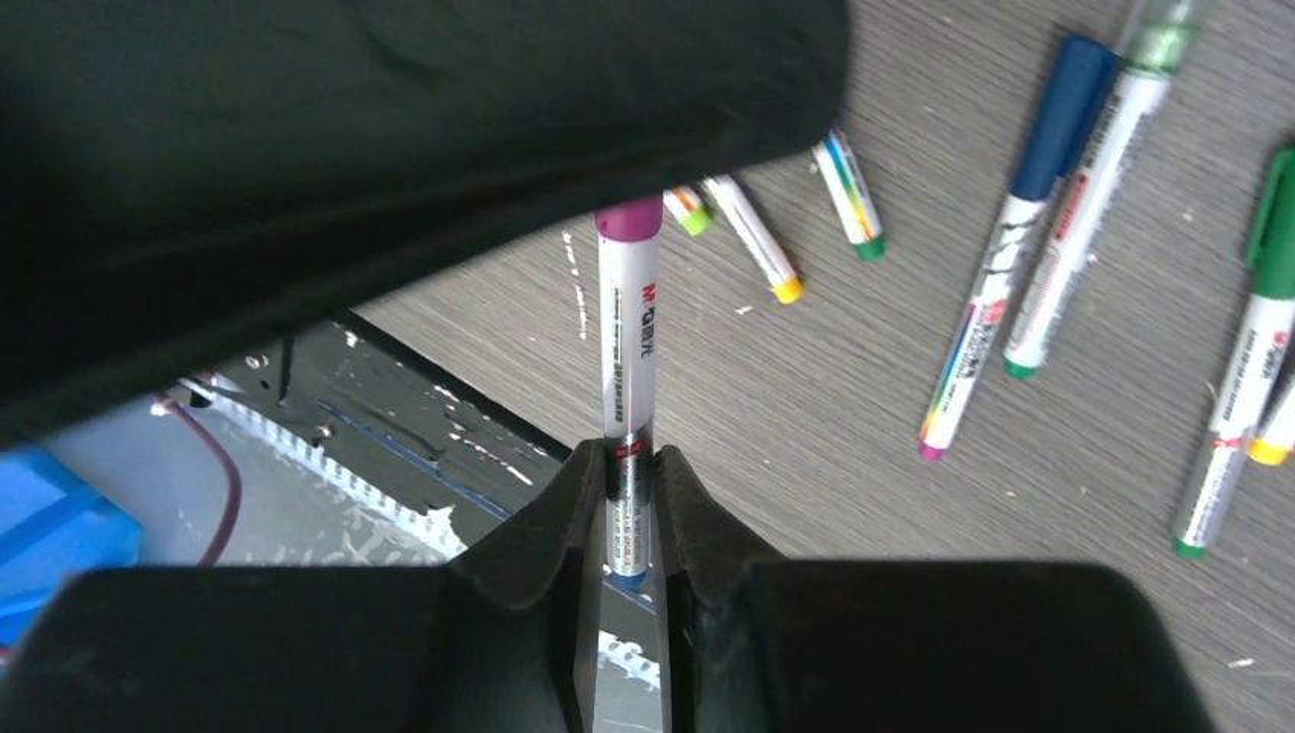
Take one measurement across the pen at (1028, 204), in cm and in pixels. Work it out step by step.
Actual span ≈ 13.9 cm
Edge pixels: (927, 458), (1094, 41)
Apparent span = √((1094 − 927)² + (458 − 41)²) = 449 px
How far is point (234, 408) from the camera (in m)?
0.405
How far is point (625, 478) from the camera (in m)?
0.137
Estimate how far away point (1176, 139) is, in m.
0.175
